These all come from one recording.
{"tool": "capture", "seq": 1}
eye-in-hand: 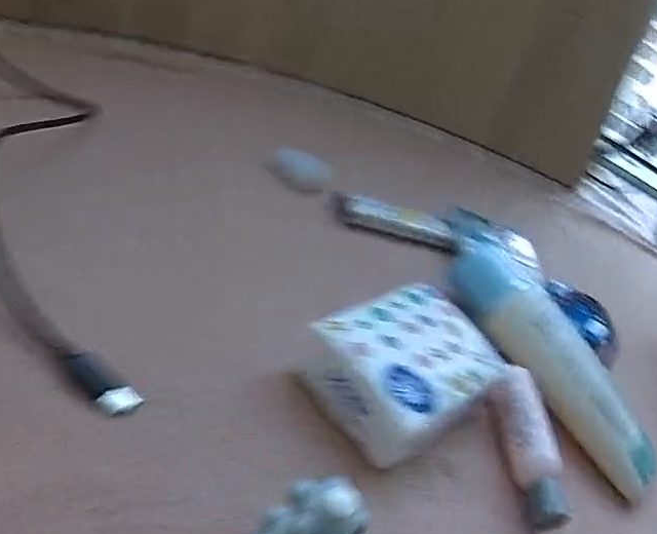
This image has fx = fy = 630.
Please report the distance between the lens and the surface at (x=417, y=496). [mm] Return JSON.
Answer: {"estimate_mm": 216}
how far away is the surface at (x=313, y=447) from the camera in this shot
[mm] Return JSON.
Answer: {"estimate_mm": 214}
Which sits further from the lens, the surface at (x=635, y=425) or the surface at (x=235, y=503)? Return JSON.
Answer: {"estimate": "surface at (x=635, y=425)"}
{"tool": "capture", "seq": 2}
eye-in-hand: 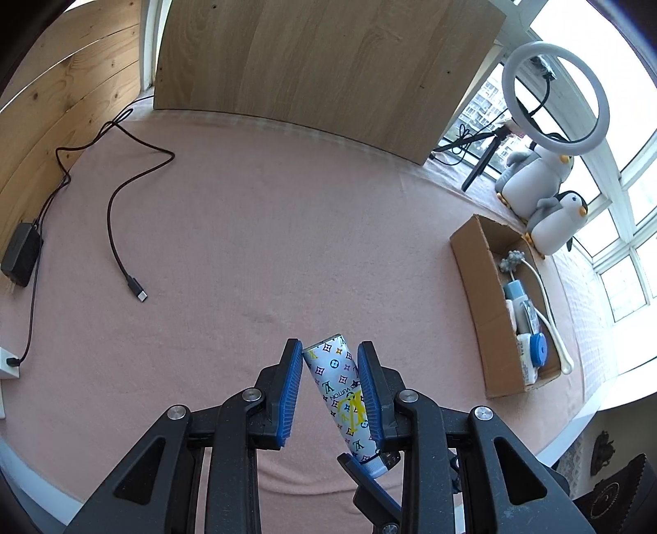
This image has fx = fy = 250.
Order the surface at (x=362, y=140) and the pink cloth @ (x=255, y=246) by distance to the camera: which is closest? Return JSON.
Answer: {"estimate": "pink cloth @ (x=255, y=246)"}
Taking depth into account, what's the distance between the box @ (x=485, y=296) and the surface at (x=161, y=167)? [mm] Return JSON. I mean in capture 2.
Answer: {"estimate_mm": 468}
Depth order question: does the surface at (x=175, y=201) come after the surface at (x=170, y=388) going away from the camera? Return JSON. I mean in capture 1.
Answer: {"estimate": true}
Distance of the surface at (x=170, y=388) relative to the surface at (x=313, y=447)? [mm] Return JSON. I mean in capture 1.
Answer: {"estimate_mm": 54}
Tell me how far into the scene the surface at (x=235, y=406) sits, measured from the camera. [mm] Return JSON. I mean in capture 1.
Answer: {"estimate_mm": 213}
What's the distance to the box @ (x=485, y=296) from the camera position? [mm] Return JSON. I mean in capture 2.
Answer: {"estimate_mm": 292}
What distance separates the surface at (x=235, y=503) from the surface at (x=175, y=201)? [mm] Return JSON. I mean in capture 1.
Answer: {"estimate_mm": 159}
